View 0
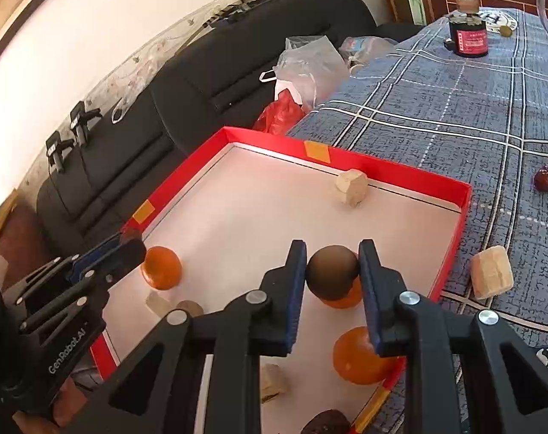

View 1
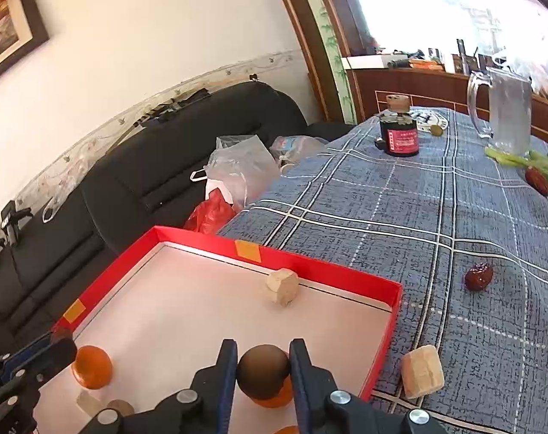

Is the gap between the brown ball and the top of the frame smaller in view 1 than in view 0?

no

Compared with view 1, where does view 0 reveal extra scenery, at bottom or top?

bottom

